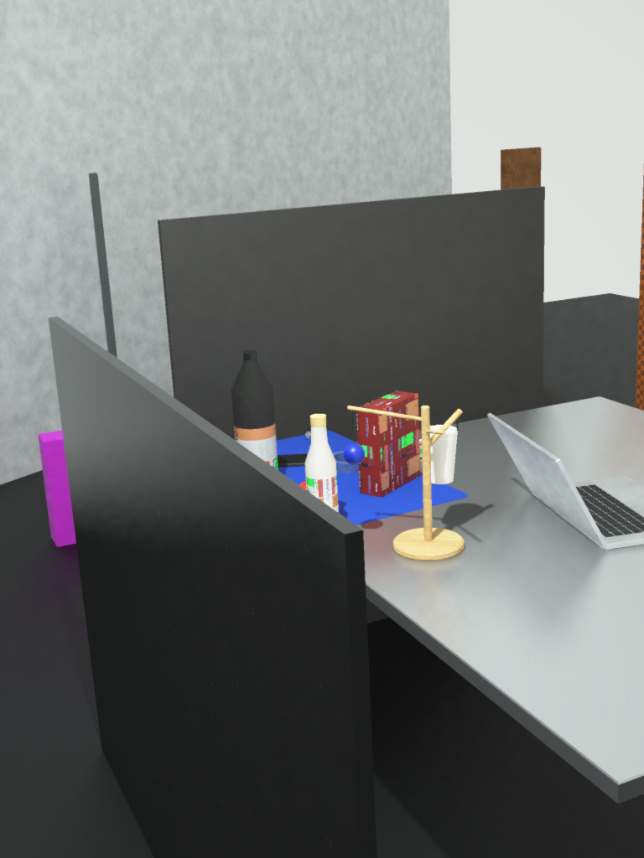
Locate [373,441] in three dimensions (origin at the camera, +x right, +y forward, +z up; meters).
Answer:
(0.107, 2.210, -0.025)

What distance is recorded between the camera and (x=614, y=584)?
1.780m

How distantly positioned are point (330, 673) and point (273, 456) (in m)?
1.190

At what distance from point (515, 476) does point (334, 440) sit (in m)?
0.514

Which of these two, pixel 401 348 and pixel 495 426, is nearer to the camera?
pixel 495 426

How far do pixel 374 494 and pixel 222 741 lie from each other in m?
0.824

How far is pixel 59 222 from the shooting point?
14.938ft

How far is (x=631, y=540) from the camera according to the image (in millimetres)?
1925

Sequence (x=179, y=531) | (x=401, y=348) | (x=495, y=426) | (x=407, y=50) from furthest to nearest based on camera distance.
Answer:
(x=407, y=50) → (x=401, y=348) → (x=495, y=426) → (x=179, y=531)

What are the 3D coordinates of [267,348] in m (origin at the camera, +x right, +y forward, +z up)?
(-0.143, 2.761, 0.210)

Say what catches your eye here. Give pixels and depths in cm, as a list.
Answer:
- ball (354,454): 193.8 cm
- cup (444,456): 196.5 cm

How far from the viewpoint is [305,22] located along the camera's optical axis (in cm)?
565.9

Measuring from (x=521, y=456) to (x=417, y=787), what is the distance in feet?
2.619

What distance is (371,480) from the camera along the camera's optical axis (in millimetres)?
2239

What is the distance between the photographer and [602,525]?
78.53 inches

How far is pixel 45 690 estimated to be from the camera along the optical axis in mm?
2826

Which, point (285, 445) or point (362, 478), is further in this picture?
point (285, 445)

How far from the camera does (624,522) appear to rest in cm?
200.5
